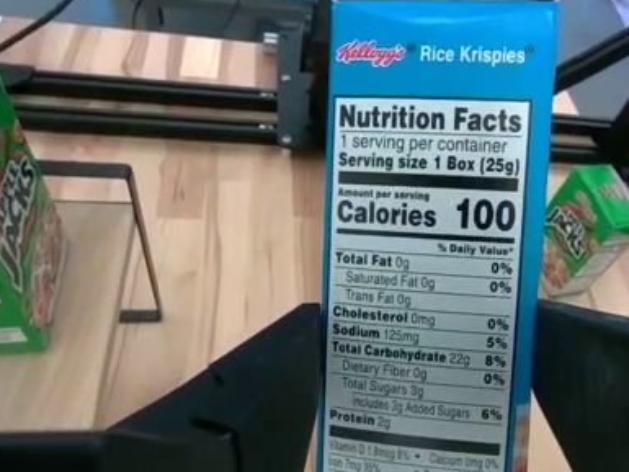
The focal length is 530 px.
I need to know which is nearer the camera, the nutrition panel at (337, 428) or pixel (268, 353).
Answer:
pixel (268, 353)
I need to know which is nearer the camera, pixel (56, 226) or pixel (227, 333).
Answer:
pixel (56, 226)
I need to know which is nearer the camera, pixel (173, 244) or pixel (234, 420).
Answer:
pixel (234, 420)
